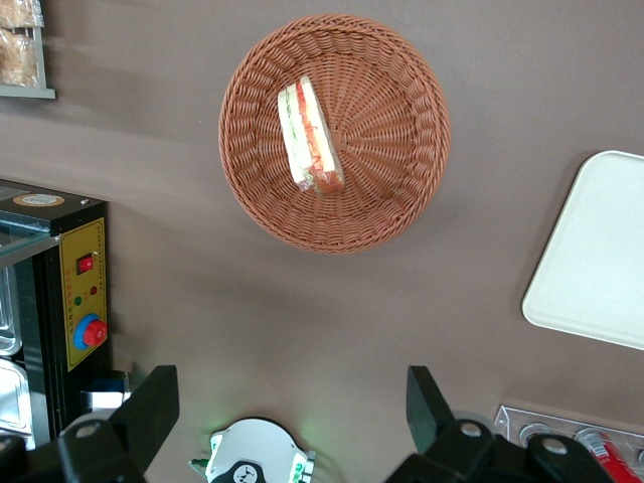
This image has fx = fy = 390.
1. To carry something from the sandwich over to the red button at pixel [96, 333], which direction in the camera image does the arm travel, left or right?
left
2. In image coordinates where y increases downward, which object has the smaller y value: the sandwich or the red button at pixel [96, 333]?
the sandwich
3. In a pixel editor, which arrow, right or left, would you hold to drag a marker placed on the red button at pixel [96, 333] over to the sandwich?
right
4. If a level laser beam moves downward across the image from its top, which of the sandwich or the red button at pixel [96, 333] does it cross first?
the sandwich
